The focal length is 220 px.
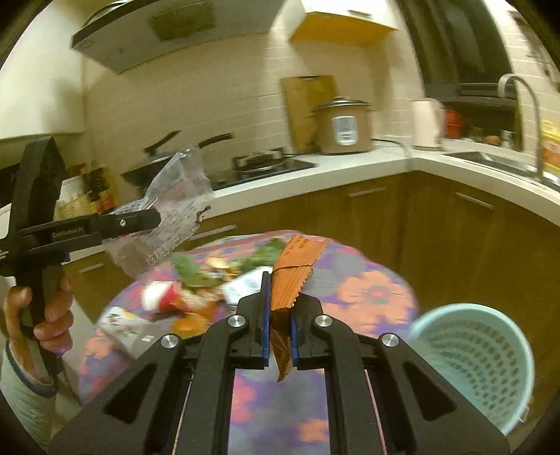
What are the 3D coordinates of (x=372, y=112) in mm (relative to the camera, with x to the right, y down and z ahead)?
(591, -735, 1135)

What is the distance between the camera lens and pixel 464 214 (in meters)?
0.502

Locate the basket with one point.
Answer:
(480,354)

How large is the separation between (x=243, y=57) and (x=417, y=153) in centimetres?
97.8

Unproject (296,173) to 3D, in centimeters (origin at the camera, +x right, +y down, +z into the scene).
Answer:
(5.2, -16.7, 64.0)

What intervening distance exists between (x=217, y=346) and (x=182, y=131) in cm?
114.8

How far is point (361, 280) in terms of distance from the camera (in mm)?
316

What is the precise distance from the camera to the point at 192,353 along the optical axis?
0.214 ft

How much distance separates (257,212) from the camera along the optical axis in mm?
605

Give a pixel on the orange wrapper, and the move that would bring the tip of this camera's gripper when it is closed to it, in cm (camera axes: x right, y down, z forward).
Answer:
(292, 270), offset (0.5, -1.6, -2.7)

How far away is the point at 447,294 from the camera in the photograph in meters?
0.626

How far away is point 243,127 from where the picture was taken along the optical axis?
3.376 feet

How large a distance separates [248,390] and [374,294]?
214mm

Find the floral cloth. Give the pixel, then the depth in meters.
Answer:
(375, 294), 0.282 meters

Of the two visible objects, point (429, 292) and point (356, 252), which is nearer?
point (356, 252)

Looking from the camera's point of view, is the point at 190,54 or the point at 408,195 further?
the point at 190,54

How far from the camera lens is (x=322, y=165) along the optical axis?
0.695 metres

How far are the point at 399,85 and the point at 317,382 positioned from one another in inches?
54.99

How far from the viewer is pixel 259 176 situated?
65.1 centimetres

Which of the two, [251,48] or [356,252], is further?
[251,48]
